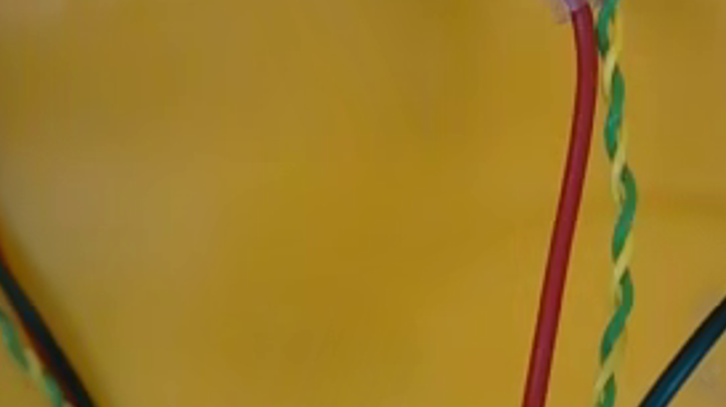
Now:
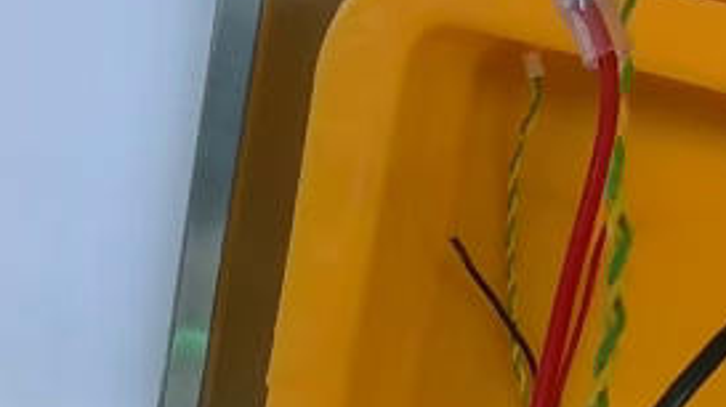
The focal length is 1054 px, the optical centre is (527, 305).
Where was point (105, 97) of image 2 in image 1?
out of view
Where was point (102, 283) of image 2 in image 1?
out of view
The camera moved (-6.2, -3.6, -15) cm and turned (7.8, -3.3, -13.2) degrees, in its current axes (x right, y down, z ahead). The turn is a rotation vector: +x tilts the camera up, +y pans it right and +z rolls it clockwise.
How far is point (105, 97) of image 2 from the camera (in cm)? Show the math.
Same point in image 1: out of view, so can't triangulate
Depth ≈ 27.1 cm
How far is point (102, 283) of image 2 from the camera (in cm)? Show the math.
Same point in image 1: out of view, so can't triangulate
Depth ≈ 28.5 cm
